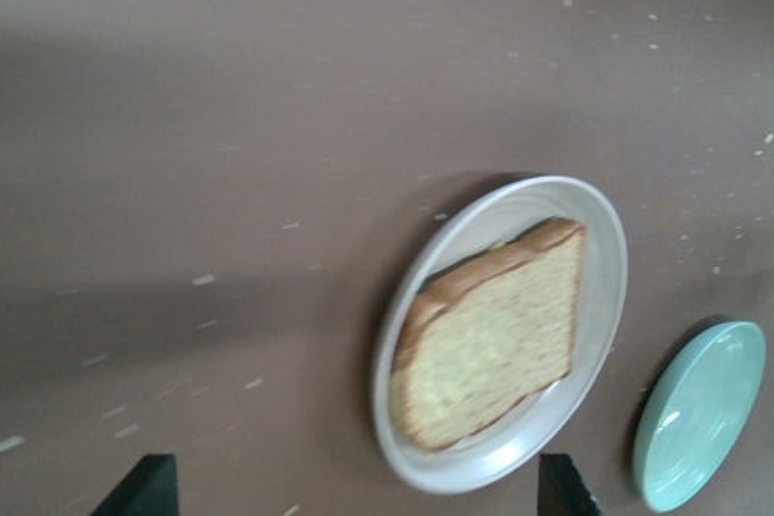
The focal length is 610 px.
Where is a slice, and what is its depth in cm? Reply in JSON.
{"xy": [490, 330], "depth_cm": 34.8}
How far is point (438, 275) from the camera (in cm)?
32.5
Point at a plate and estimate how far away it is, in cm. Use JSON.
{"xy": [507, 212], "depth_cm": 33.8}
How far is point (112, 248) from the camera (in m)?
0.23
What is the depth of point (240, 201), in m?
0.26
